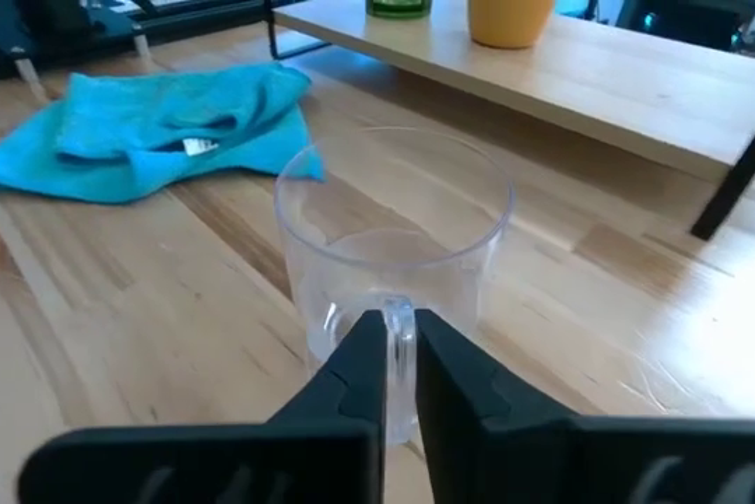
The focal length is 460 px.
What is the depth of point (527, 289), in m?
0.23
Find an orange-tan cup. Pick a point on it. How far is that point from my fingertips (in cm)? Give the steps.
Where the fingertips would meet: pixel (405, 331), depth ≈ 10.9 cm
Orange-tan cup: pixel (508, 21), depth ≈ 34.9 cm
Ahead = object depth - fingertip depth = 34.9 - 10.9 = 24.0 cm
Right of the fingertips ≈ 10.3 cm
Down from the fingertips ≈ -19.7 cm
Straight-line distance = √(ahead² + right² + down²) = √(24.0² + 10.3² + (-19.7)²) = 32.7 cm
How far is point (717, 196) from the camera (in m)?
0.24
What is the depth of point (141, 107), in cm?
34.1
